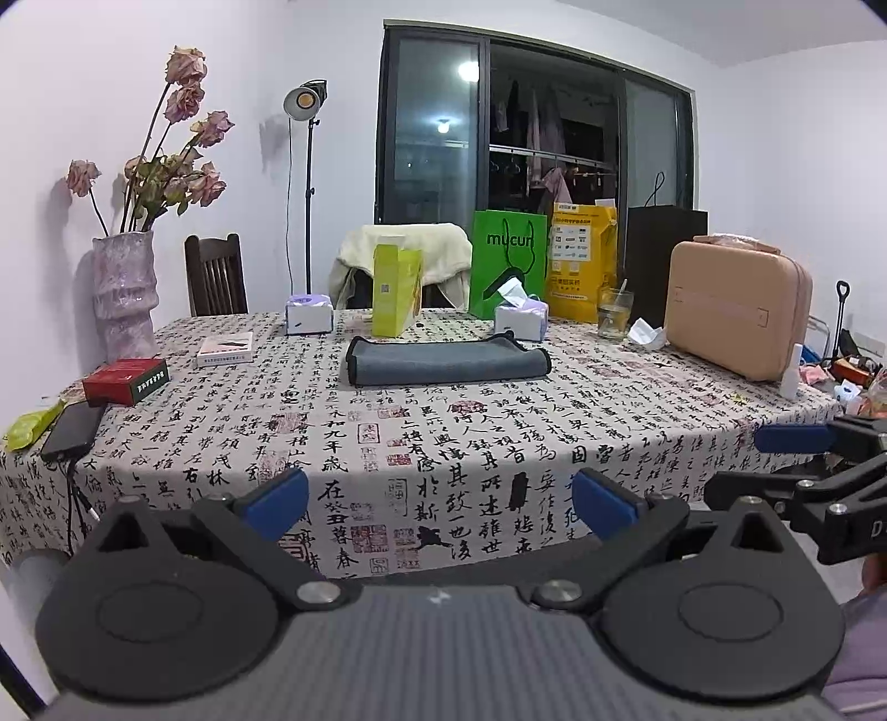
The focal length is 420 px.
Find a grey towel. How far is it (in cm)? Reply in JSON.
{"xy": [491, 359], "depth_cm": 59.9}
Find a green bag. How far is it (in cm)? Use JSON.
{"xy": [509, 244], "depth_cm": 96.4}
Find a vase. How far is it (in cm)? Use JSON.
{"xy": [125, 281], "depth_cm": 55.1}
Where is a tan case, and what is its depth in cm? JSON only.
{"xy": [737, 309], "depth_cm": 60.4}
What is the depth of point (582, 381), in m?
0.600
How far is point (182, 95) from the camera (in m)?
0.442
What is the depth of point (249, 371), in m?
0.592
